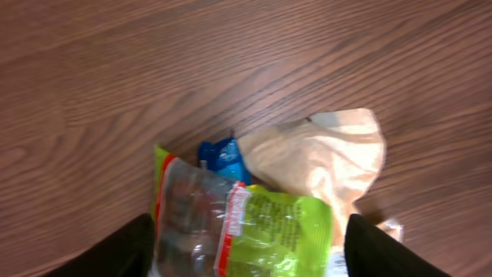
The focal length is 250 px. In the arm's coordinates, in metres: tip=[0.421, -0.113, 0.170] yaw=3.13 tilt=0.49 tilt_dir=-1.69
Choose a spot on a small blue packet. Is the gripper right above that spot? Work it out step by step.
Small blue packet: pixel (219, 155)
Going straight down, the gripper lands at: (237, 182)
Gap right in the picture ~ -0.017 m
Gap up in the picture ~ 0.023 m
Picture right, in the arm's axes = (cos(yaw), sin(yaw)) = (cos(3.13), sin(3.13)) = (-1.000, 0.012)
Picture up, in the arm's axes = (-sin(yaw), cos(yaw)) = (-0.012, -1.000)
Move = gap right * picture right + gap up * picture up = -0.017 * (-1.000, 0.012) + 0.023 * (-0.012, -1.000) = (0.017, -0.023) m
New position = tip + move = (0.421, -0.113) + (0.017, -0.023) = (0.438, -0.136) m
Distance to move = sqrt(0.017**2 + (-0.023)**2) = 0.029 m
Lined up (within 0.02 m)? 0.029 >= 0.02, so no
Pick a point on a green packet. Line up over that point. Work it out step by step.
Green packet: pixel (238, 230)
Going straight down, the gripper lands at: (237, 182)
Gap right in the picture ~ 0.000 m
Gap up in the picture ~ -0.039 m
Picture right, in the arm's axes = (cos(yaw), sin(yaw)) = (cos(3.13), sin(3.13)) = (-1.000, 0.012)
Picture up, in the arm's axes = (-sin(yaw), cos(yaw)) = (-0.012, -1.000)
Move = gap right * picture right + gap up * picture up = 0.000 * (-1.000, 0.012) + (-0.039) * (-0.012, -1.000) = (0.000, 0.039) m
New position = tip + move = (0.421, -0.113) + (0.000, 0.039) = (0.421, -0.074) m
Distance to move = sqrt(0.000**2 + 0.039**2) = 0.039 m
Lined up to begin with (within 0.02 m)? 0.039 >= 0.02, so no
